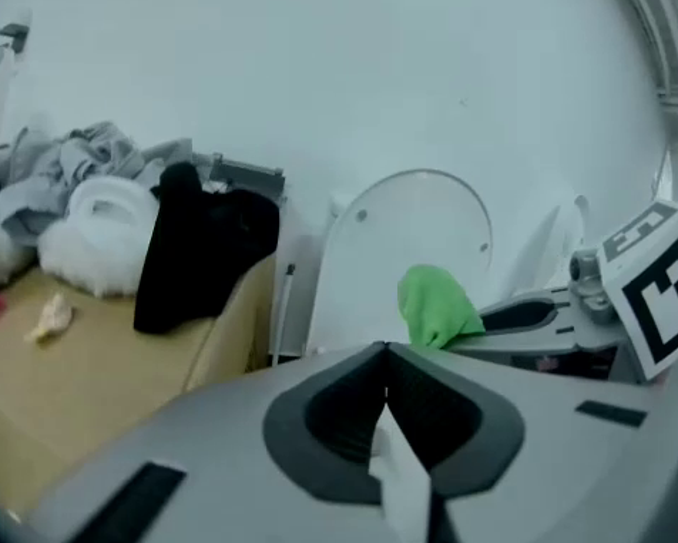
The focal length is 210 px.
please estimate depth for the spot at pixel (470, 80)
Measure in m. 0.380 m.
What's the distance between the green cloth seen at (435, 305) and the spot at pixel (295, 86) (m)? 0.541 m.
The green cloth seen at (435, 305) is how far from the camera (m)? 0.163 m.
